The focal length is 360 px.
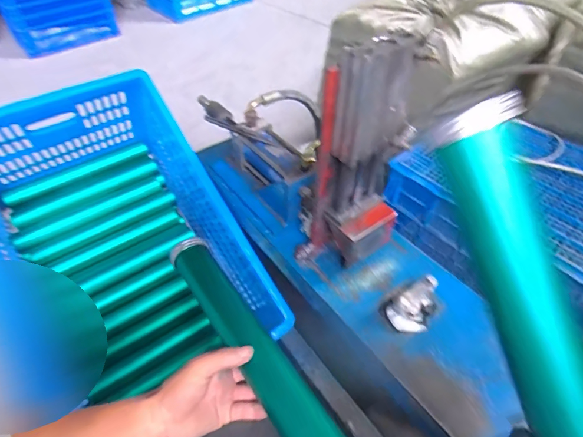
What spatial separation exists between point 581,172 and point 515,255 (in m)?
0.294

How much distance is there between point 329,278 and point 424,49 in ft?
1.158

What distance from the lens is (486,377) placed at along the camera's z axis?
48.7cm

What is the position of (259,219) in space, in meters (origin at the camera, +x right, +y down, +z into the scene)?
(-0.062, 0.003, 0.668)

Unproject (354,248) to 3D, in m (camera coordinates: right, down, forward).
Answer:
(0.093, 0.045, 0.540)

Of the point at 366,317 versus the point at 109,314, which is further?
the point at 109,314

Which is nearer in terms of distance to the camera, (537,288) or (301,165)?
(301,165)

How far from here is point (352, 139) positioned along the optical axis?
0.433 metres

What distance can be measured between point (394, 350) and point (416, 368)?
3.4cm

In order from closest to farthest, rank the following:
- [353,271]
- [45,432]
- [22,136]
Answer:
[45,432]
[353,271]
[22,136]

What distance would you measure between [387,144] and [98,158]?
813 millimetres

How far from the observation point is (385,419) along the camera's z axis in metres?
0.867

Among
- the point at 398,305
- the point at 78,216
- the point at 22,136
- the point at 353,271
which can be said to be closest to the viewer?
the point at 398,305

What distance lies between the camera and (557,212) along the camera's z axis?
85.3 centimetres

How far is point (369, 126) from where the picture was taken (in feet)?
1.382

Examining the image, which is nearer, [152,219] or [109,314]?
[109,314]

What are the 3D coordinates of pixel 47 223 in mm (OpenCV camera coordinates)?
(-624, 13, 876)

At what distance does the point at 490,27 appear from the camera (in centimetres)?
83.4

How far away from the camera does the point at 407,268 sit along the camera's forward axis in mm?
606

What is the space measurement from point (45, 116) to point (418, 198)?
0.902 meters

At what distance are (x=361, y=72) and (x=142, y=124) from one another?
74.9cm

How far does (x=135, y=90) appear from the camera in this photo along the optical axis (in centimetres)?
80.0

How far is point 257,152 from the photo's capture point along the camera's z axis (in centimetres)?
69.5
